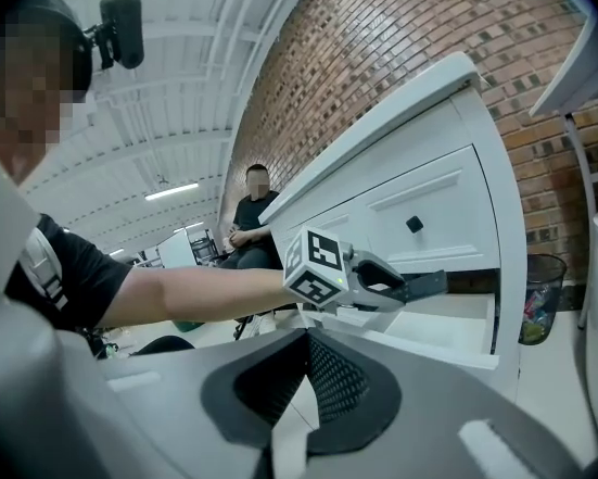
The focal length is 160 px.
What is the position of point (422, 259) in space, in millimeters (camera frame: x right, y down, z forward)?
(271, 40, 305)

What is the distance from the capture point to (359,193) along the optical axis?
0.405 m

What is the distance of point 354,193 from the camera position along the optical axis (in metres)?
0.416

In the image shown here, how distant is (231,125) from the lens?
99.66 inches

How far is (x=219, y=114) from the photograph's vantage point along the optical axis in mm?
2225

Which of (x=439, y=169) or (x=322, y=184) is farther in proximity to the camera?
(x=322, y=184)

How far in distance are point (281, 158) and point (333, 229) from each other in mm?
1277

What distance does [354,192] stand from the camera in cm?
41.5

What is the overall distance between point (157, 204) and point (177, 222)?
2.733 ft

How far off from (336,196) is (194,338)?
6.633ft

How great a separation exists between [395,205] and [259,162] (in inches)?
76.93

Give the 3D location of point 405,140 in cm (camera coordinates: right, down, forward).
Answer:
(21.0, -20.2, 26.7)

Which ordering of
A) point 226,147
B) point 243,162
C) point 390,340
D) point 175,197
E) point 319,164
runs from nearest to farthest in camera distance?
point 390,340 → point 319,164 → point 243,162 → point 226,147 → point 175,197

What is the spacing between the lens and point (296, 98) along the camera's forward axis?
109.0cm

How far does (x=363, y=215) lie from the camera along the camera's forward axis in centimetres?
41.2

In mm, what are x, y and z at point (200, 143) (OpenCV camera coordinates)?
(-1790, -1740, 2527)

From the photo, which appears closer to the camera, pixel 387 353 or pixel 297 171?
pixel 387 353

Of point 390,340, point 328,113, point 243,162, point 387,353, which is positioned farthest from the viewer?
point 243,162

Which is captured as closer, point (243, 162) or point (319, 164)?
point (319, 164)

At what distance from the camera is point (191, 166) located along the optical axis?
10.405 ft

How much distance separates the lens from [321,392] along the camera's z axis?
80mm

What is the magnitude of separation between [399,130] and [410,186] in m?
0.117

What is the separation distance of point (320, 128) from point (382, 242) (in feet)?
3.235
